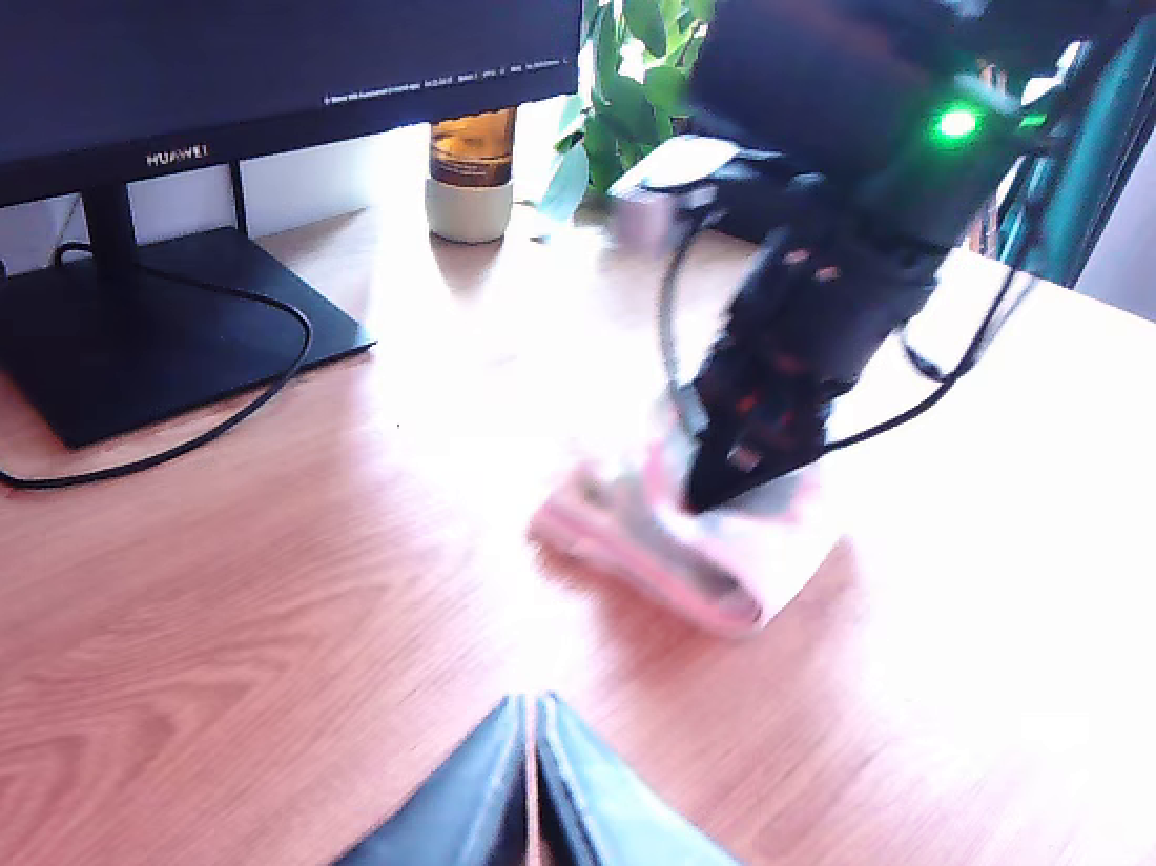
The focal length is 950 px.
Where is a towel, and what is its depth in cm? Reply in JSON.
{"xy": [728, 566], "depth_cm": 42.9}
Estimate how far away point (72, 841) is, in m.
0.31
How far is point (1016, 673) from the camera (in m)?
0.40
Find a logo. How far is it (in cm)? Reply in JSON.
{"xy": [162, 158], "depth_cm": 45.4}
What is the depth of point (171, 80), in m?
0.44
